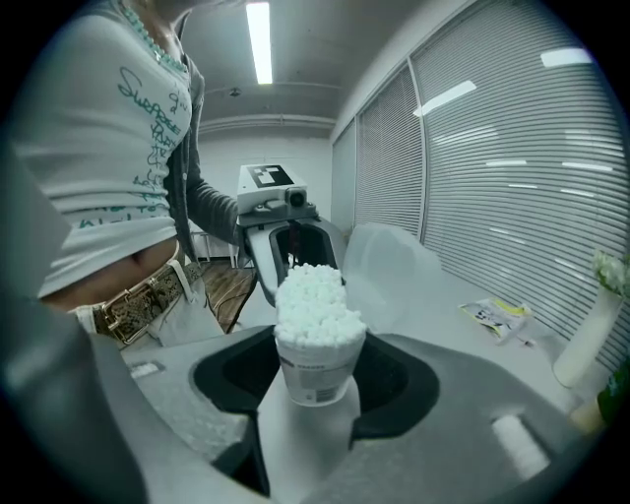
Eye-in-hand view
Which has more distance from the camera: the surface at (436, 141) or the heaped swabs at (315, 301)? the surface at (436, 141)
Which has more distance from the camera: the surface at (361, 370) or the surface at (230, 181)? the surface at (230, 181)
Which has more distance from the camera: the surface at (393, 209) or the surface at (296, 167)? the surface at (296, 167)
